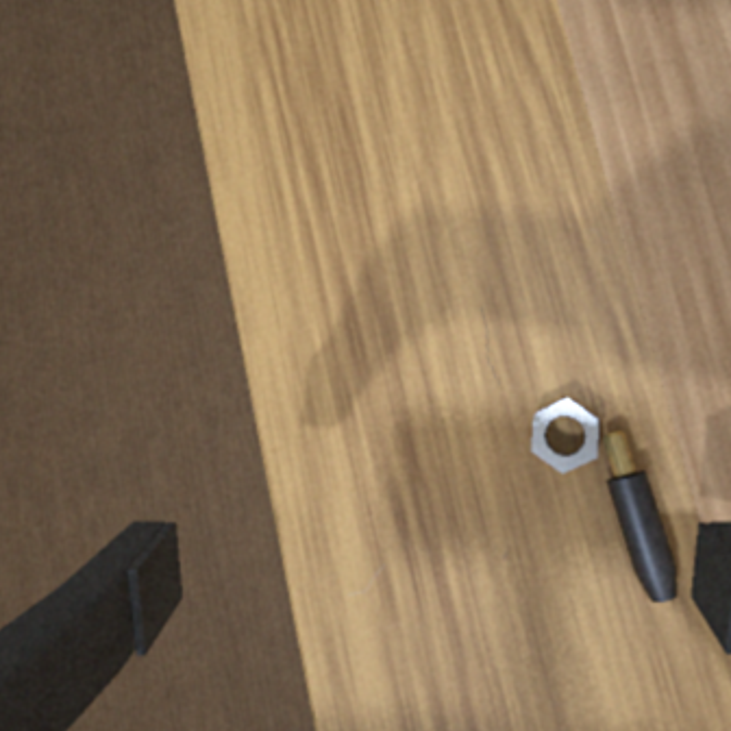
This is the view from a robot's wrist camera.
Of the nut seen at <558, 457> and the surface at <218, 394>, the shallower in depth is the nut seen at <558, 457>.
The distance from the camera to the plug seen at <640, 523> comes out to 13.9cm.
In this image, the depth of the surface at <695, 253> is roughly 14.6cm.
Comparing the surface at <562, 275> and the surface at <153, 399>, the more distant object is the surface at <153, 399>.
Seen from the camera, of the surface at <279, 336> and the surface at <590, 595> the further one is the surface at <279, 336>.
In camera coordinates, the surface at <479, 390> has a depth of 16.5cm.
